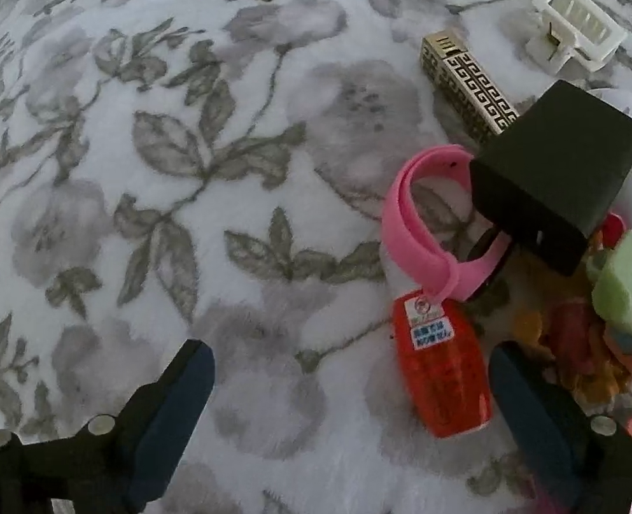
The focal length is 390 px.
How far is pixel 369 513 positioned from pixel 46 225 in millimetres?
175

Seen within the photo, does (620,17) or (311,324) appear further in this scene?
(620,17)

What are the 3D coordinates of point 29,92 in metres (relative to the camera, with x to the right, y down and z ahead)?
(-0.185, -0.100, 0.183)

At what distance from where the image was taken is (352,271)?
0.132 m

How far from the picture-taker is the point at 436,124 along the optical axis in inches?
5.88

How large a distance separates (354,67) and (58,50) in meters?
0.202

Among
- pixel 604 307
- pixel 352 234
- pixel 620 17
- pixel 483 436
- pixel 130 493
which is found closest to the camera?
pixel 130 493

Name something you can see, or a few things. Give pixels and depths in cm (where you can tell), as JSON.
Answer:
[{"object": "patterned gold bar", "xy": [471, 83], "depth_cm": 13.8}, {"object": "white clip", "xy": [573, 28], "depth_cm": 13.9}, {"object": "pink band", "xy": [414, 223]}, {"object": "floral blanket", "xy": [109, 158], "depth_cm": 15.7}, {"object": "orange-red case", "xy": [442, 370], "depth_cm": 10.7}, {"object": "black box", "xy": [560, 166], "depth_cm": 9.4}]

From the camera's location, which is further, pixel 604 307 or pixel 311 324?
pixel 311 324

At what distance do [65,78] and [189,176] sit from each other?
129 mm

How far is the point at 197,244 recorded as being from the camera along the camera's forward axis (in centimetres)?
13.9

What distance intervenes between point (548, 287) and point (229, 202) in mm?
121

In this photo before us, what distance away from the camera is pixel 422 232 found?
11.8 centimetres

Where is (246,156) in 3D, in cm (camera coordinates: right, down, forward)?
(-2.8, -4.0, 15.0)

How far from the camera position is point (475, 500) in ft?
0.337

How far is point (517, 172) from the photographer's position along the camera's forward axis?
0.096 metres

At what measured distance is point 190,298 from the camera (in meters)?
0.133

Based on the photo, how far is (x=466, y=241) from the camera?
0.132m
